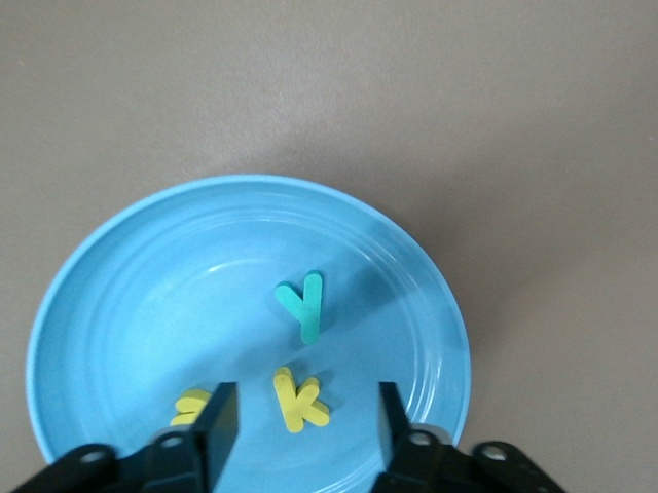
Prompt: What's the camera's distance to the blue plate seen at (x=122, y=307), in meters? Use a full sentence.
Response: From the viewpoint of this photo, the blue plate seen at (x=122, y=307) is 0.184 m away.

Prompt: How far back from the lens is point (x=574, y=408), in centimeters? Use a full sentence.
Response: The distance from the camera to point (x=574, y=408) is 22.1 cm.

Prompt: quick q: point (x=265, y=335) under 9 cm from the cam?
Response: No

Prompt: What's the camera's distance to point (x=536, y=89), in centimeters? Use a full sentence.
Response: Measured from the camera, point (x=536, y=89) is 18.9 cm away.

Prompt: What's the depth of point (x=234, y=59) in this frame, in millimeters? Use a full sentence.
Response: The distance between the lens and point (x=234, y=59) is 178 mm.

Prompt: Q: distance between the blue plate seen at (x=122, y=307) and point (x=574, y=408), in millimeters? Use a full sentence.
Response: The vector from the blue plate seen at (x=122, y=307) to point (x=574, y=408) has a length of 243 mm.

